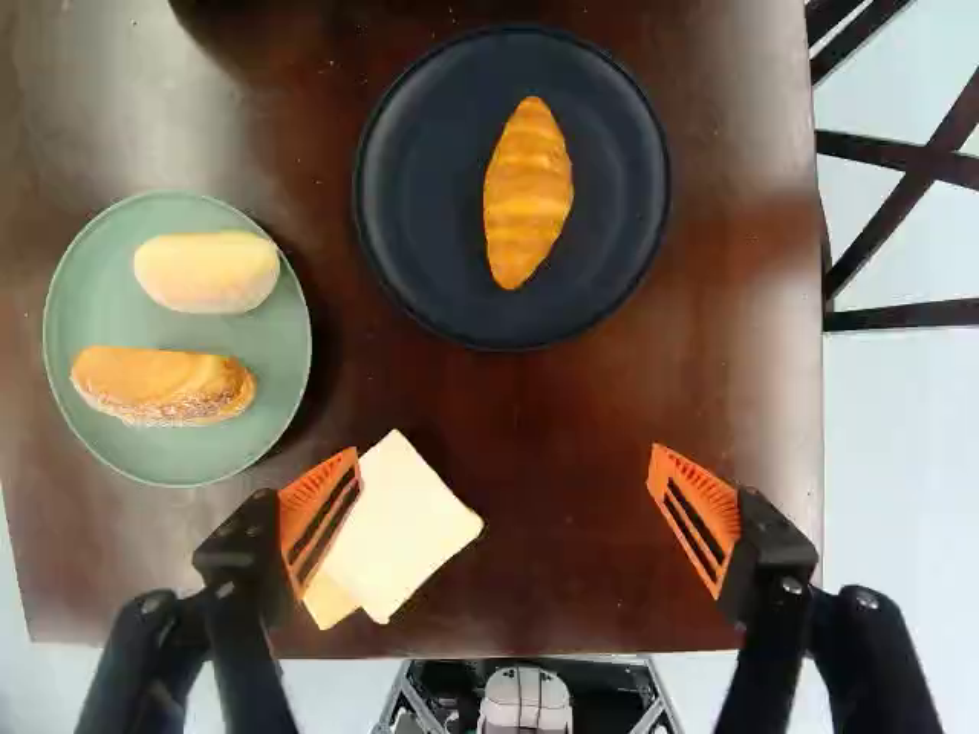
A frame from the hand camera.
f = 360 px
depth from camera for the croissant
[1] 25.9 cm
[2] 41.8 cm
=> [1] 25.9 cm
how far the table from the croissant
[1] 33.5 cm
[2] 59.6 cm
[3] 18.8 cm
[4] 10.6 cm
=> [3] 18.8 cm
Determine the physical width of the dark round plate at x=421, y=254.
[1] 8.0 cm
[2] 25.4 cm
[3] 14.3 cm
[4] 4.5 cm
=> [2] 25.4 cm
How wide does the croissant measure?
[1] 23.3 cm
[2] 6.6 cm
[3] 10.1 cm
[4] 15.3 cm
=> [2] 6.6 cm
